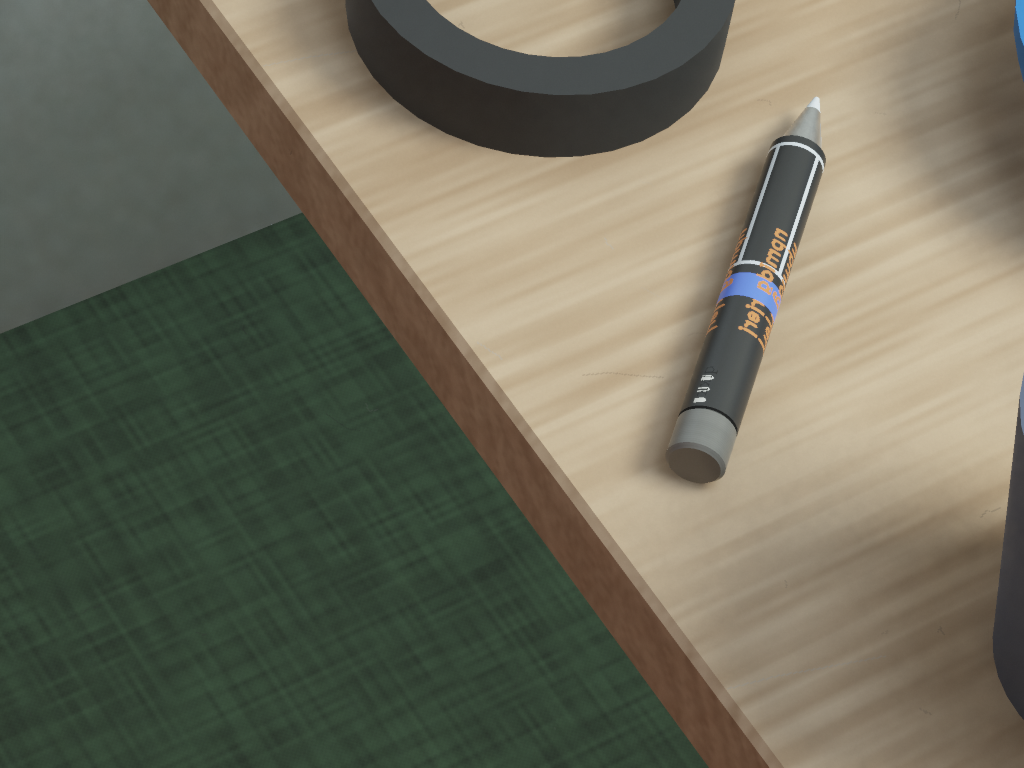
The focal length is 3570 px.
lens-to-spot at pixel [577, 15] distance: 951 mm
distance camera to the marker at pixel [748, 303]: 877 mm
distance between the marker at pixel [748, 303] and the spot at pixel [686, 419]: 39 mm
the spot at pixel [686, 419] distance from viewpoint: 856 mm
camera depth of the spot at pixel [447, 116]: 916 mm
